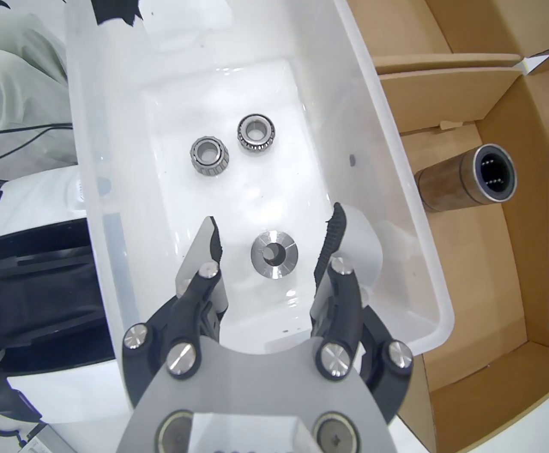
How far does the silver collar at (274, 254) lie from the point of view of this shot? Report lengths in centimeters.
approx. 16.1 centimeters
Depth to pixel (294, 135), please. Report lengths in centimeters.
approx. 22.3 centimeters
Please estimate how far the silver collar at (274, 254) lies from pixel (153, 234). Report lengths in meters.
approx. 0.128 meters
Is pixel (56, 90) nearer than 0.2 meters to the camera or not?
nope
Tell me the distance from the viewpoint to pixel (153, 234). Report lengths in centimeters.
approx. 20.5 centimeters
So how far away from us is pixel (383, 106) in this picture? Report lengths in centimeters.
approx. 12.8 centimeters
